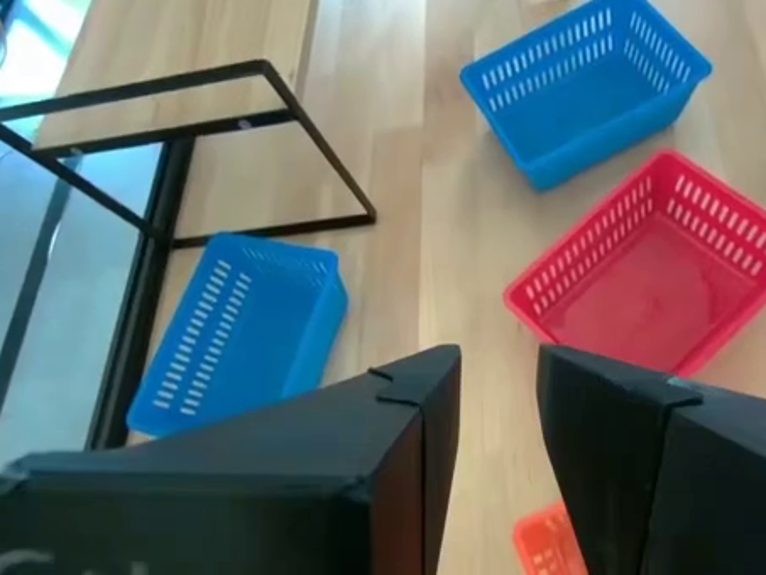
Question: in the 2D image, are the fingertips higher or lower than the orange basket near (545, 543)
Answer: In the 2D image, the fingertips appear higher than the orange basket near (545, 543).

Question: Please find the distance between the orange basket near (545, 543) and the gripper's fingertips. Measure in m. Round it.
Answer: The orange basket near (545, 543) lies roughly 0.23 meters from the fingertips.

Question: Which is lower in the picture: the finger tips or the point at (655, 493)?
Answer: In the picture, the point at (655, 493) appears lower than the finger tips.

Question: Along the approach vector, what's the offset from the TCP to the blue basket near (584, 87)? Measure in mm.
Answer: The remaining forward travel before the fingers are even with the blue basket near (584, 87) is 402 millimeters.

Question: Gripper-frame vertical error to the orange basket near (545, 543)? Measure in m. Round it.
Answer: For the arm to point straight at the orange basket near (545, 543), its up/down shift in the gripper frame is 0.18 meters down.

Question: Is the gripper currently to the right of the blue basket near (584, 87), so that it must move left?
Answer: nope

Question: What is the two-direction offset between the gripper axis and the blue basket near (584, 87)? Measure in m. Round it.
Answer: The alignment correction needed for the blue basket near (584, 87) in the tool frame is 0.10 meters right and 0.05 meters up.

